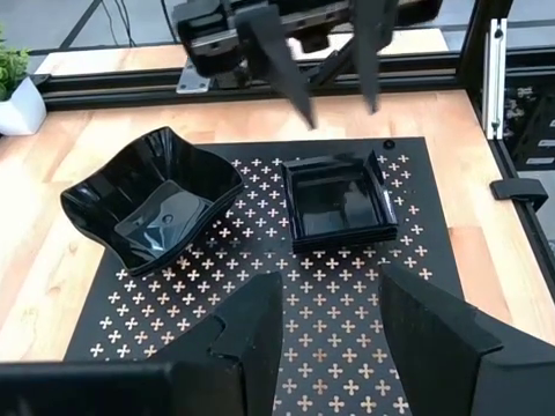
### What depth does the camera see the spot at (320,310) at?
21.7cm

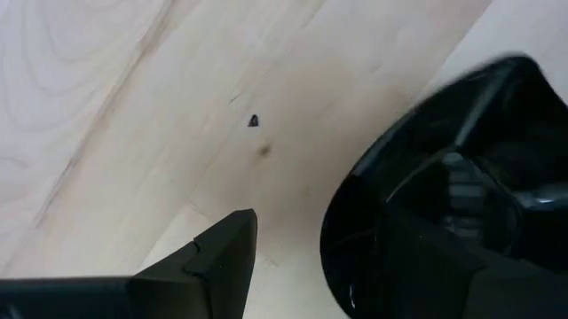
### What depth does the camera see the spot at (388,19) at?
10.1cm

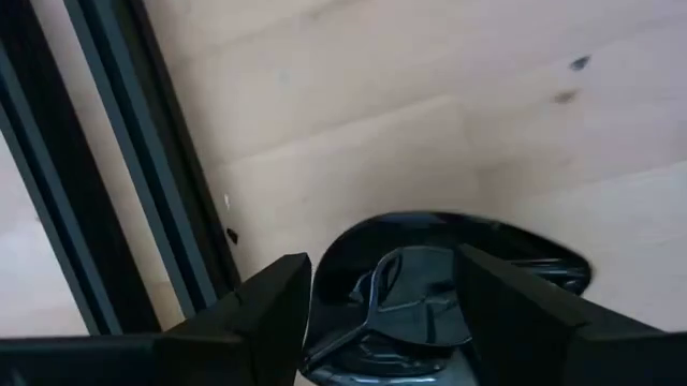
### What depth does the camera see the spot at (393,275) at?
12.4cm

